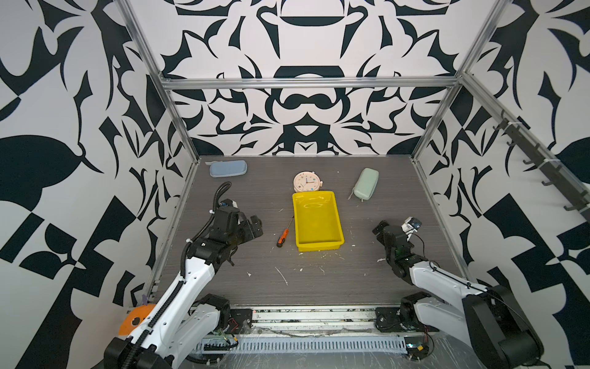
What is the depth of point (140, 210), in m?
0.859
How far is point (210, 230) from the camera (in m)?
0.608
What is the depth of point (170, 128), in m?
1.057
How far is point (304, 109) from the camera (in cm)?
106.7
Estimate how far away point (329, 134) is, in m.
1.180
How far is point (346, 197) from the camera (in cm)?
105.8
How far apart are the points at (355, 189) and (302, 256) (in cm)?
39.1
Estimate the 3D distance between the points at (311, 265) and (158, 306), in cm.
54.4
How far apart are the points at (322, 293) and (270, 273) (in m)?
0.198
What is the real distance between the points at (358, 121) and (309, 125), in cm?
23.5
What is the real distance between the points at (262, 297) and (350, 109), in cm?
86.3
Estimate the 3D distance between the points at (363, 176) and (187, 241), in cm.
81.1
